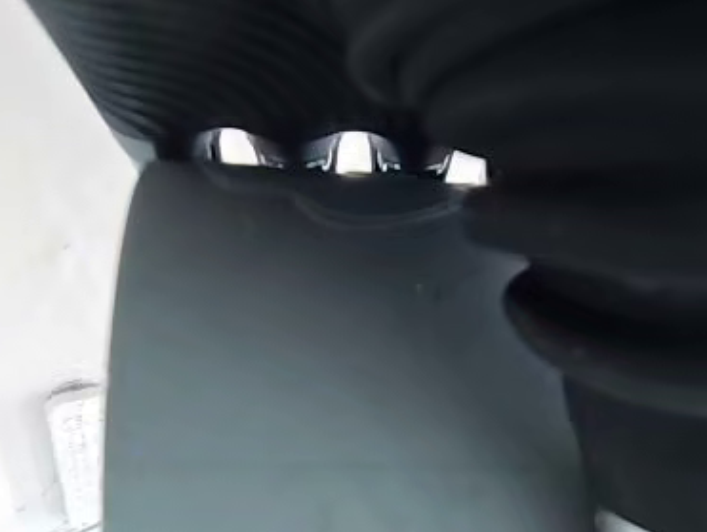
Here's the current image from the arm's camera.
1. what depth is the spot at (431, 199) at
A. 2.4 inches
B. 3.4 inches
B
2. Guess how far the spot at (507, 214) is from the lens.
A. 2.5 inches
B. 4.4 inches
A
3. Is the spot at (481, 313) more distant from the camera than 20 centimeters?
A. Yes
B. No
B
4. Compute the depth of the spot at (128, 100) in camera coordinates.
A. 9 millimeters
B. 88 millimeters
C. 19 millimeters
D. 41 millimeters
B
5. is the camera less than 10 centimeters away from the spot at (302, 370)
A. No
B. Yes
B
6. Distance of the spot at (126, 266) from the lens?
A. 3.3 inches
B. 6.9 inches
A
